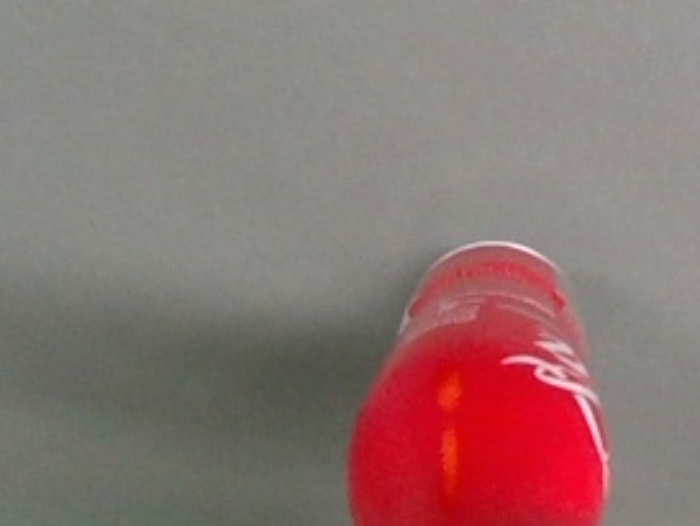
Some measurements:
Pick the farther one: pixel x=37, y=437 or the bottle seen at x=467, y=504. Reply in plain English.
In this photo, of pixel x=37, y=437 and the bottle seen at x=467, y=504, the more distant one is pixel x=37, y=437.
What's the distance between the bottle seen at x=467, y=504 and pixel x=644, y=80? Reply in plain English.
From the bottle seen at x=467, y=504 to pixel x=644, y=80 it is 206 millimetres.
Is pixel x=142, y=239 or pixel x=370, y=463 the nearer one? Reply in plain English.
Of pixel x=370, y=463 and pixel x=142, y=239, the one nearer the lens is pixel x=370, y=463.
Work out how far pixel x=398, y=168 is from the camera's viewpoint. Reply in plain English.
The estimated depth of pixel x=398, y=168 from the camera is 318 millimetres.
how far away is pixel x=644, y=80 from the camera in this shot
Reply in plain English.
The range from the camera to pixel x=644, y=80 is 303 millimetres.
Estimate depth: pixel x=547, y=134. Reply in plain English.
From the viewpoint of this photo, pixel x=547, y=134 is 310 millimetres away.
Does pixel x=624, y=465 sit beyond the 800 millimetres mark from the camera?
no
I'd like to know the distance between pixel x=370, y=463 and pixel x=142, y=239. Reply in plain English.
The actual distance between pixel x=370, y=463 and pixel x=142, y=239 is close to 194 millimetres.
